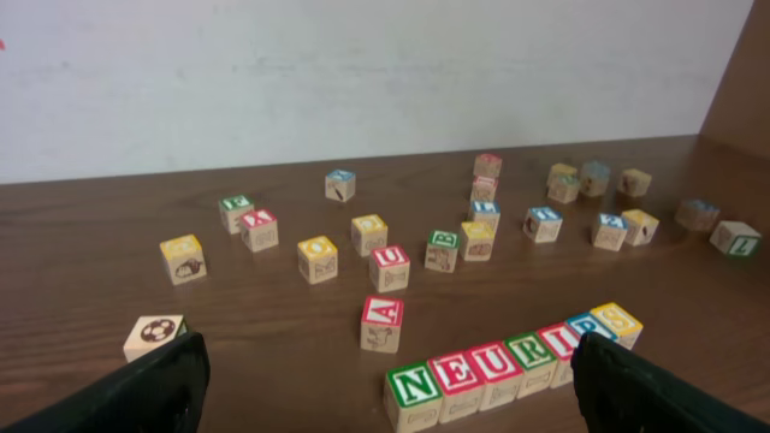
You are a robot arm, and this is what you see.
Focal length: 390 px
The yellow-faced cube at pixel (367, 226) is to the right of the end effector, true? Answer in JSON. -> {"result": false}
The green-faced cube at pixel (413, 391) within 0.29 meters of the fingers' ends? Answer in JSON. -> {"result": true}
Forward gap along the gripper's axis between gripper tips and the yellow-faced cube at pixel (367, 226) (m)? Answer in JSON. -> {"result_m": 0.291}
